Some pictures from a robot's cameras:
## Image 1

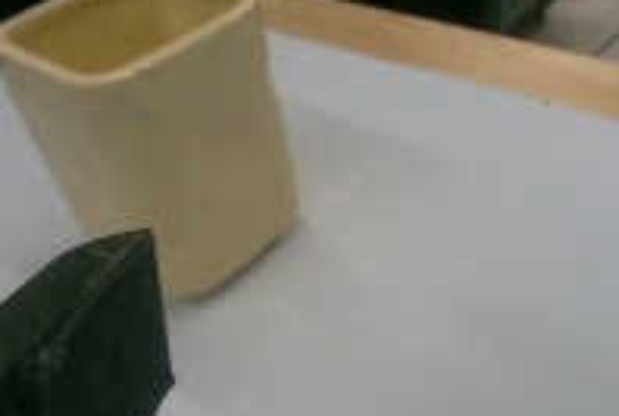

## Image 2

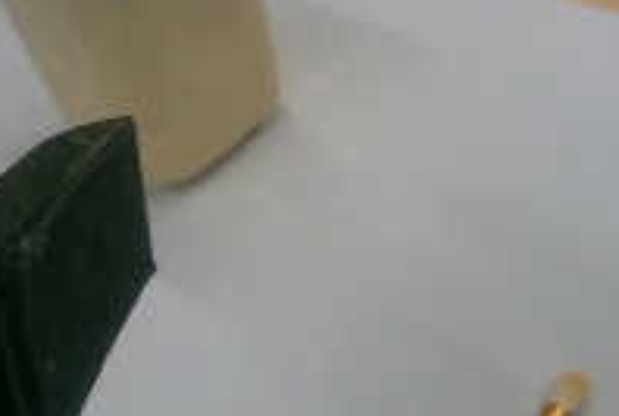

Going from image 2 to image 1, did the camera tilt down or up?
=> up
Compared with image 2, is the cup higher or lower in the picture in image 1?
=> lower
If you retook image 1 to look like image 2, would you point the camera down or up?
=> down
